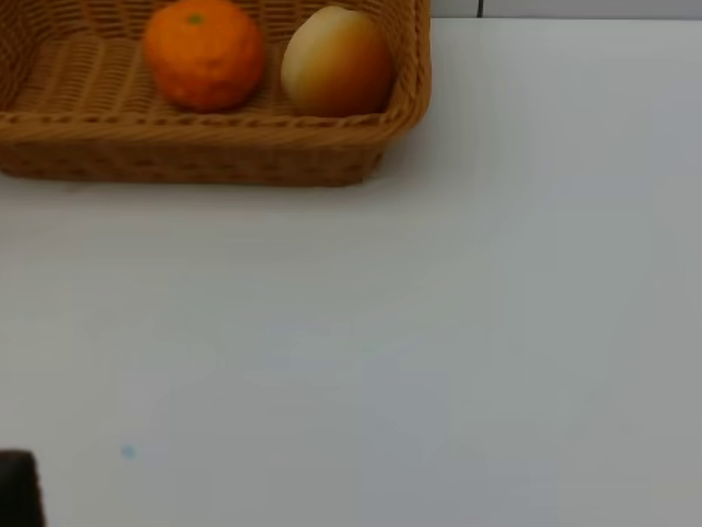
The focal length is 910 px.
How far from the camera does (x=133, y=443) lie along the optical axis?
437mm

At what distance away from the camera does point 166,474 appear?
424mm

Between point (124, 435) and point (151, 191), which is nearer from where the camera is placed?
point (124, 435)

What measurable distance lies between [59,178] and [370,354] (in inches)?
9.13

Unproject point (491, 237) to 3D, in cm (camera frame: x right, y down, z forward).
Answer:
(8.2, -1.5, 52.7)

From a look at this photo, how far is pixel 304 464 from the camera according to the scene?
427 mm

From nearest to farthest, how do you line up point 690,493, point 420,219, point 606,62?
1. point 690,493
2. point 420,219
3. point 606,62

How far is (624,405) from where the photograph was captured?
1.464ft

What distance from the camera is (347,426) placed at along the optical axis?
44.0 centimetres

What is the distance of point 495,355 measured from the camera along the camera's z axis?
0.468 m

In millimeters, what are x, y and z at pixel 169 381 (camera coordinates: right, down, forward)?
(-91, 59, 461)

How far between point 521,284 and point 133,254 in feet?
0.722

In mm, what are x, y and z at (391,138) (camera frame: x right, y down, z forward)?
(22, -69, 500)

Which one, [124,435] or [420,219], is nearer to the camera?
[124,435]

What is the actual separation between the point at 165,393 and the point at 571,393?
0.662ft

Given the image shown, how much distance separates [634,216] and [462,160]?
0.110 m

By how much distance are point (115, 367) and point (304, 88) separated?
0.631 feet

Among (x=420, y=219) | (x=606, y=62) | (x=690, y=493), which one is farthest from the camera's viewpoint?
(x=606, y=62)

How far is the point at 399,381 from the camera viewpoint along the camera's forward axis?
0.458 meters

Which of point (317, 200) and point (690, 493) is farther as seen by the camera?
point (317, 200)

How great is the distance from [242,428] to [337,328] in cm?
7.6

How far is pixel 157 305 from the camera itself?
1.625ft

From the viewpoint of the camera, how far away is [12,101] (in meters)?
0.605
